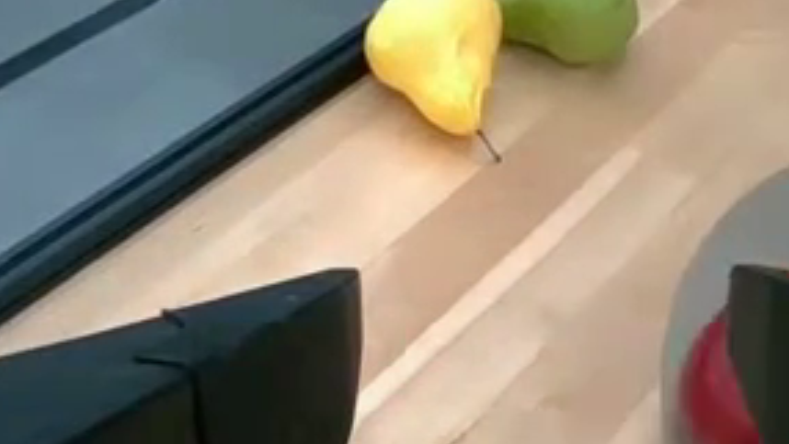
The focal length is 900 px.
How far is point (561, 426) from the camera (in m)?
0.410
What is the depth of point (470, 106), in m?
0.505
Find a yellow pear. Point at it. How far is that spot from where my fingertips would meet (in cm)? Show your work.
Where the fingertips would meet: at (541, 324), depth ≈ 11.0 cm
Yellow pear: at (434, 28), depth ≈ 50.9 cm
Ahead = object depth − fingertip depth = 50.9 − 11.0 = 39.9 cm
Right of the fingertips ≈ -2.4 cm
Down from the fingertips ≈ -9.8 cm
Straight-line distance = √(ahead² + right² + down²) = √(39.9² + (-2.4)² + (-9.8)²) = 41.2 cm
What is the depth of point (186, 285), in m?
0.455
